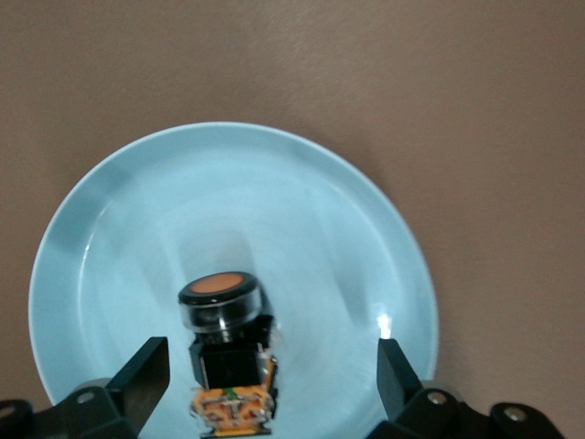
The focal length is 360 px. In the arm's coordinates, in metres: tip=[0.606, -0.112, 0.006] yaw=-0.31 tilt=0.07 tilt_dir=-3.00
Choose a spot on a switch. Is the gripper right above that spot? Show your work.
Switch: pixel (229, 351)
Where the gripper would land: (273, 357)
Gap right in the image ≈ -0.017 m
Gap up in the image ≈ 0.010 m
Image right, in the arm's axes = (cos(yaw), sin(yaw)) = (cos(-0.31), sin(-0.31)) = (0.952, -0.305)
Image up, in the arm's axes = (-sin(yaw), cos(yaw)) = (0.305, 0.952)
Move = gap right × image right + gap up × image up = -0.017 × (0.952, -0.305) + 0.010 × (0.305, 0.952) = (-0.013, 0.015) m
New position = tip + move = (0.606, -0.112) + (-0.013, 0.015) = (0.593, -0.097) m
Distance to move = √((-0.013)² + 0.015²) = 0.01985 m
Lined up (within 0.02 m)? 0.01985 < 0.02, so yes
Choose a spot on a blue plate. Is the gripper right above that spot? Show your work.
Blue plate: pixel (275, 202)
Where the gripper would land: (273, 357)
Gap right in the image ≈ 0.002 m
Gap up in the image ≈ 0.072 m
Image right, in the arm's axes = (cos(yaw), sin(yaw)) = (cos(-0.31), sin(-0.31)) = (0.952, -0.305)
Image up, in the arm's axes = (-sin(yaw), cos(yaw)) = (0.305, 0.952)
Move = gap right × image right + gap up × image up = 0.002 × (0.952, -0.305) + 0.072 × (0.305, 0.952) = (0.024, 0.068) m
New position = tip + move = (0.606, -0.112) + (0.024, 0.068) = (0.630, -0.044) m
Distance to move = √(0.024² + 0.068²) = 0.072 m
Lined up (within 0.02 m)? 0.072 ≥ 0.02, so no
